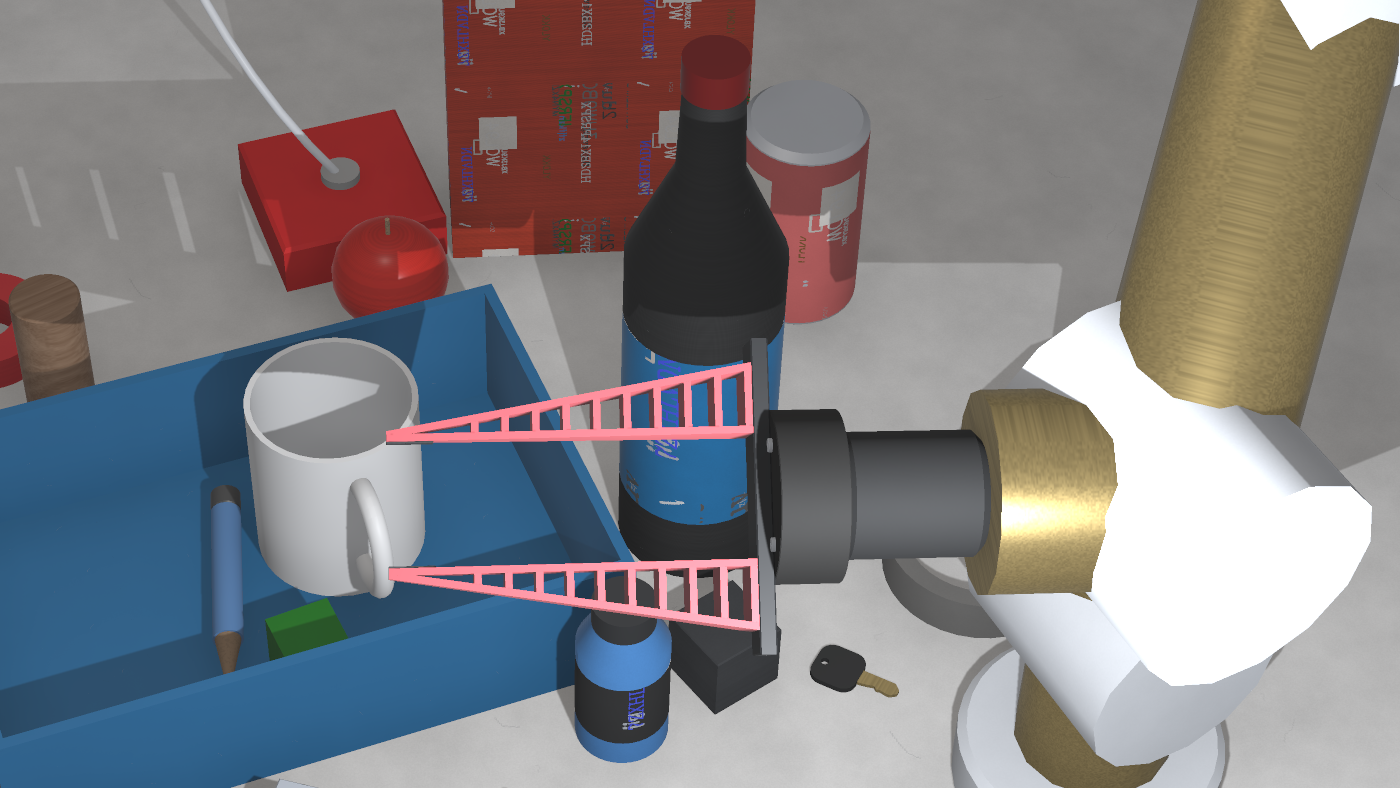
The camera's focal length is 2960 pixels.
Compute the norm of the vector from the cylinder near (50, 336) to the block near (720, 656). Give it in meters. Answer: 0.37
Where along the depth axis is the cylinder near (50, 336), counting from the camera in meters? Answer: 1.46
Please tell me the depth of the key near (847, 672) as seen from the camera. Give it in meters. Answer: 1.42
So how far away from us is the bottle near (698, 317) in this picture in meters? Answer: 1.33
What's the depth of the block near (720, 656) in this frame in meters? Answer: 1.38
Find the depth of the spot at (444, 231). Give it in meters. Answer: 1.60
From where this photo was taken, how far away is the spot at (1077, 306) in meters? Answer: 1.60
